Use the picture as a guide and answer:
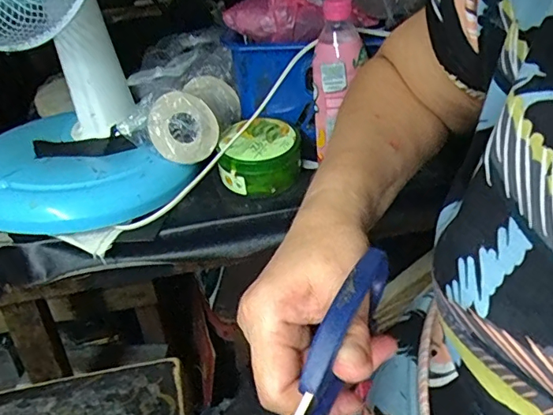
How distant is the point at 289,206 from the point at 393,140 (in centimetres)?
27.4

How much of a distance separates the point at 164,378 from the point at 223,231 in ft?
1.031

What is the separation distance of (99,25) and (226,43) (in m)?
0.156

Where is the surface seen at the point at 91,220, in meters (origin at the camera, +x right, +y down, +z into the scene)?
(-0.203, 0.014, 0.547)

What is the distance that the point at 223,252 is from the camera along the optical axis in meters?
0.582

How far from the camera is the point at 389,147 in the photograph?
33.6 cm

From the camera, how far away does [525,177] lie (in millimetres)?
211

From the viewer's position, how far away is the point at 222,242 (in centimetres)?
58.0

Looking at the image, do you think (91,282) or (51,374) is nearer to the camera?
(91,282)

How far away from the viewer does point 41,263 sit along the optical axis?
0.565 m

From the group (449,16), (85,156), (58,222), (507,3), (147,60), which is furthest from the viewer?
(147,60)

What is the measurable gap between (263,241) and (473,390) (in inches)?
14.36

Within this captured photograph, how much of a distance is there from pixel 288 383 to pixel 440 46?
21.7cm

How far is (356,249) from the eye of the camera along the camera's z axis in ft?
0.794

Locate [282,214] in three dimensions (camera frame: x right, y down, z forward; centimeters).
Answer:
(0.8, 0.8, 58.8)

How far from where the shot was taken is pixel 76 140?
0.671 meters

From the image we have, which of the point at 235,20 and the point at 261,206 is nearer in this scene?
the point at 261,206

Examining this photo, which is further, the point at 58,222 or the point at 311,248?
the point at 58,222

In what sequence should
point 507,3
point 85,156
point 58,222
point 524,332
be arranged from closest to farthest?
1. point 524,332
2. point 507,3
3. point 58,222
4. point 85,156

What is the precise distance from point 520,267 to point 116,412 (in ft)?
0.688

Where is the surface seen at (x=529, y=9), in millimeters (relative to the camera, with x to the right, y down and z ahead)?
(110, -86, 214)

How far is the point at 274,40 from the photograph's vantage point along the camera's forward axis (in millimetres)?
638

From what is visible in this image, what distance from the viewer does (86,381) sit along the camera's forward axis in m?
0.276
